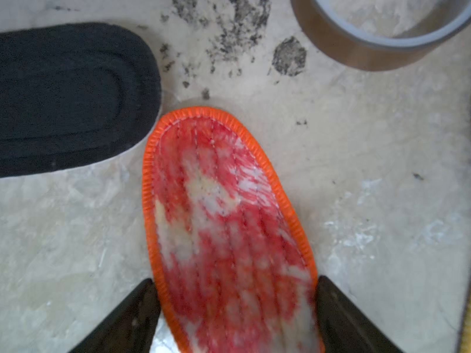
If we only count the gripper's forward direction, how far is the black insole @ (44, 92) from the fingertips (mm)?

43

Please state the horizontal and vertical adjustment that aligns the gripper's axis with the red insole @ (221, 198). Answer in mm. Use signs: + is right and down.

(-6, -39)

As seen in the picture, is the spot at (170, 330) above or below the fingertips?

below

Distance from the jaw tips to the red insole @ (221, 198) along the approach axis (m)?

0.014

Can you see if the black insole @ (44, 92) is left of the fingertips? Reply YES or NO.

YES

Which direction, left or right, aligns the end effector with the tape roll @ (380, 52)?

right

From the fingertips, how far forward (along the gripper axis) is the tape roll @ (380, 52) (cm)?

3.9

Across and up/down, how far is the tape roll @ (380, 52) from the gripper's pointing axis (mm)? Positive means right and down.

(64, -94)

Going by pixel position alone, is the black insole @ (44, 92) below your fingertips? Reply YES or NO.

NO

